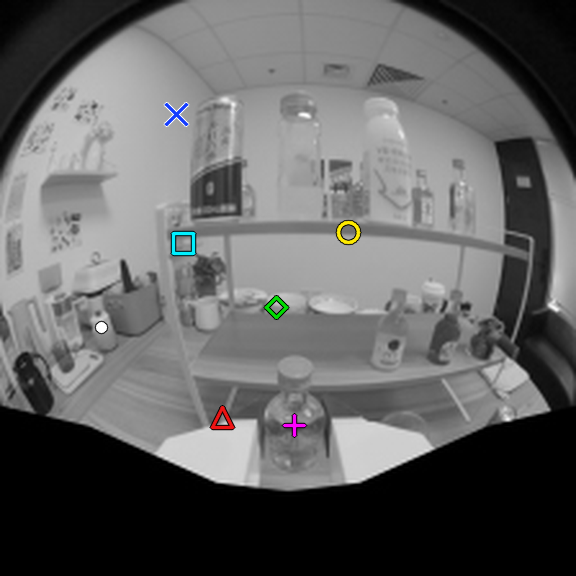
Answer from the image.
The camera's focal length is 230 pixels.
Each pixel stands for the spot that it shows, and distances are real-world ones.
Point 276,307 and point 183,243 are 110.8 centimeters apart.
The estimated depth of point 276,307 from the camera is 62.9 centimeters.
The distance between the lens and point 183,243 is 141.5 centimeters.
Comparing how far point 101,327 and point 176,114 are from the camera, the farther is point 176,114.
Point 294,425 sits 9.5 centimeters from the camera.
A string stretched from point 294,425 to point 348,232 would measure 15.0 centimeters.
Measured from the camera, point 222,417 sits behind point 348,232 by 16.3 centimeters.
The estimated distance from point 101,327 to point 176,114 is 154.5 centimeters.
